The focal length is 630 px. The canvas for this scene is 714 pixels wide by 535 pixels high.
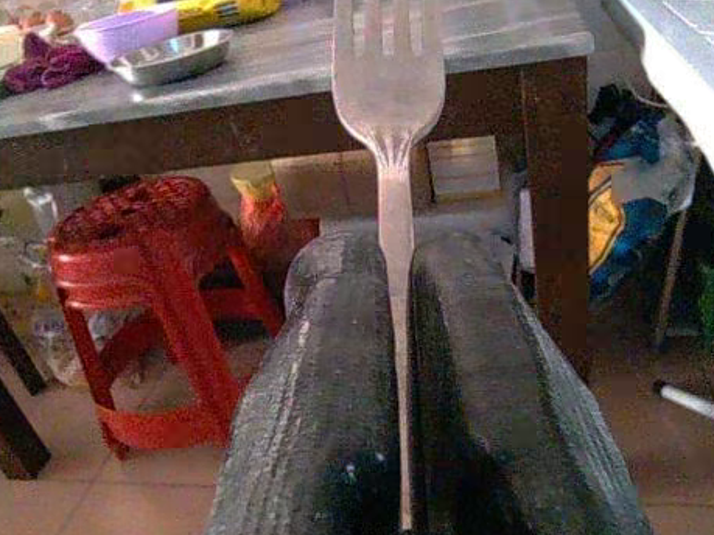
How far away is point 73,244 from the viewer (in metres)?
0.976

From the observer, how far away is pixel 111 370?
1198 millimetres

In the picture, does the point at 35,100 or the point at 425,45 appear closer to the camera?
the point at 425,45

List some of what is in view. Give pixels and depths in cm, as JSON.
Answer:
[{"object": "metal fork", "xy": [388, 76], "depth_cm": 12.9}]

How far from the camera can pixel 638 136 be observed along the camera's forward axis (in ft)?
3.051

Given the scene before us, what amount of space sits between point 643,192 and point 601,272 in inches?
5.68

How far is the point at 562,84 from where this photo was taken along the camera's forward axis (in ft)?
1.875

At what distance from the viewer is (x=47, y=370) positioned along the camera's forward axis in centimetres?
145.6

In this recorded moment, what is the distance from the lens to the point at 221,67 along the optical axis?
28.40 inches

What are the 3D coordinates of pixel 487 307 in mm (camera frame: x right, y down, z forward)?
(15, 5, 73)

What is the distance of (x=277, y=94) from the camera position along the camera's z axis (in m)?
0.613

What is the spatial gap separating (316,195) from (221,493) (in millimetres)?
1152

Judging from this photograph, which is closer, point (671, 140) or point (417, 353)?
point (417, 353)

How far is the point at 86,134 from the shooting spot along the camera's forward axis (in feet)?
2.266

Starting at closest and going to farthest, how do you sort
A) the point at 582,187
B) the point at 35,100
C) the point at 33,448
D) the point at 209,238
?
the point at 582,187
the point at 35,100
the point at 209,238
the point at 33,448

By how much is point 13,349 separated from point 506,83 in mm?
1237

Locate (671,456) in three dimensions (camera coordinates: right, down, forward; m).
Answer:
(0.478, 0.287, 0.961)

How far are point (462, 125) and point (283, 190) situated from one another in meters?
0.643
